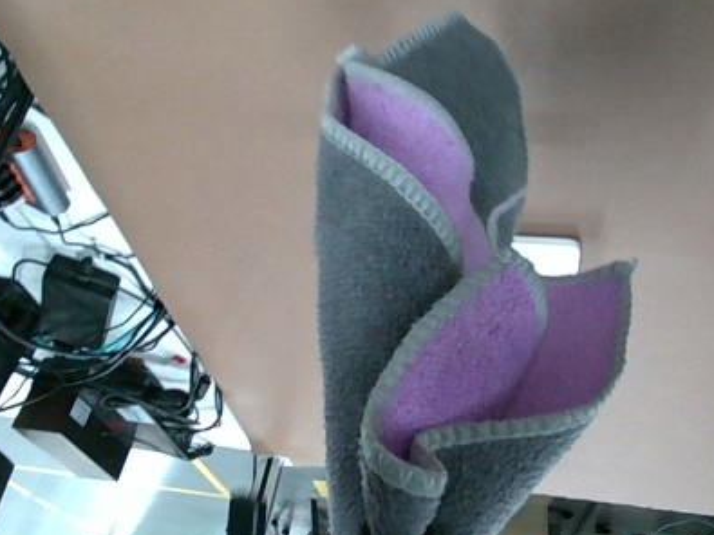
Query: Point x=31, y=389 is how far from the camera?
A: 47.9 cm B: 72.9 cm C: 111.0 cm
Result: C
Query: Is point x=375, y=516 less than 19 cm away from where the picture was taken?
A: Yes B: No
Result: A
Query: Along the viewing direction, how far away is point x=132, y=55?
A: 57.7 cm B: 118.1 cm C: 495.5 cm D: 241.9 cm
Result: A
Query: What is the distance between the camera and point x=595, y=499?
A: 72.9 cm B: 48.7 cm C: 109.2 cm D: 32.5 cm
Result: C
